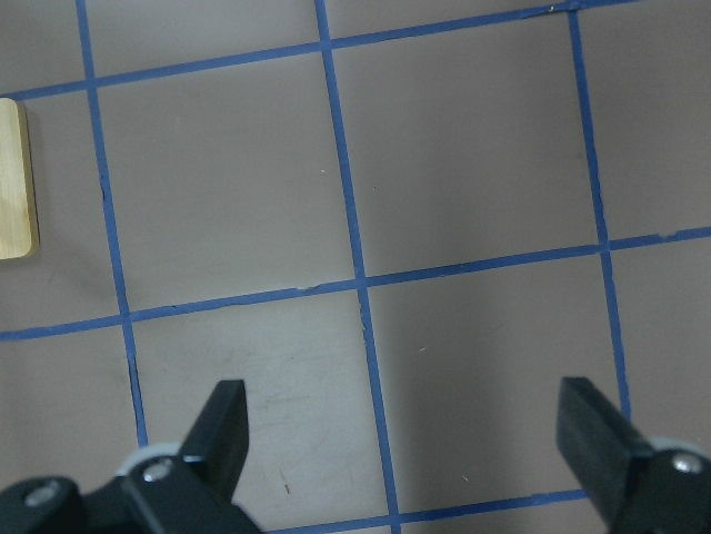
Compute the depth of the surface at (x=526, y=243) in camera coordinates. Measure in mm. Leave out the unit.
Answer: 508
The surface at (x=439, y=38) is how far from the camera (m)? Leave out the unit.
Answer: 0.508
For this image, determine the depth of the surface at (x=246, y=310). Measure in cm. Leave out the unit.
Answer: 51.7
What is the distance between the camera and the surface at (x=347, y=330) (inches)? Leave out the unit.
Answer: 20.2
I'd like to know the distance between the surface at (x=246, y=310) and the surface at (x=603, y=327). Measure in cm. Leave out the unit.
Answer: 35.1
